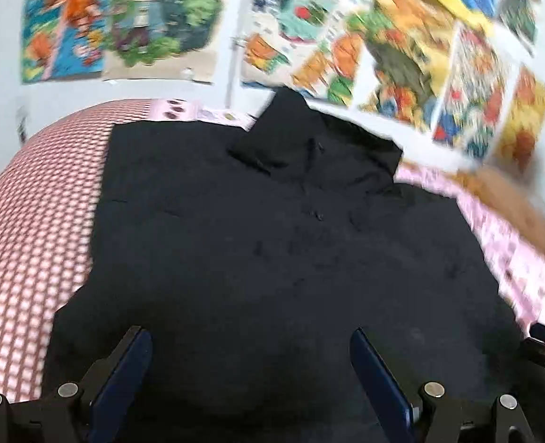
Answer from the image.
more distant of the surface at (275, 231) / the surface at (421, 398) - The surface at (275, 231)
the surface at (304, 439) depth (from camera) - 12.5 centimetres
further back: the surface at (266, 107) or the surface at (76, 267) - The surface at (266, 107)
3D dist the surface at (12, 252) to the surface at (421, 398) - 25.8 centimetres
